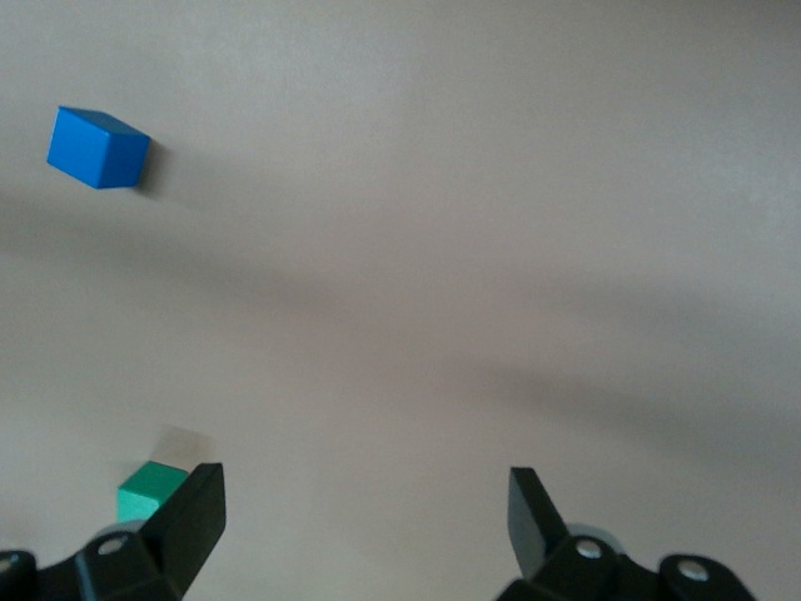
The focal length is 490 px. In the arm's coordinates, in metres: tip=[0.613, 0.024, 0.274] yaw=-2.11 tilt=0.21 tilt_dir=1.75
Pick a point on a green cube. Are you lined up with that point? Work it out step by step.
Green cube: at (150, 491)
Spot straight below the gripper: (437, 291)
Error right in the picture ≈ -0.291 m
Error up in the picture ≈ -0.209 m
Picture right, in the arm's axes = (cos(yaw), sin(yaw)) = (cos(-2.11), sin(-2.11)) = (-0.513, -0.858)
Picture up, in the arm's axes = (-sin(yaw), cos(yaw)) = (0.858, -0.513)
Move = error right * picture right + error up * picture up = -0.291 * (-0.513, -0.858) + (-0.209) * (0.858, -0.513) = (-0.030, 0.357) m
Target = tip + move = (0.613, 0.024) + (-0.030, 0.357) = (0.583, 0.381) m
Distance to move = sqrt((-0.030)^2 + 0.357^2) = 0.358 m
Lined up (within 0.02 m)? 0.358 >= 0.02, so no
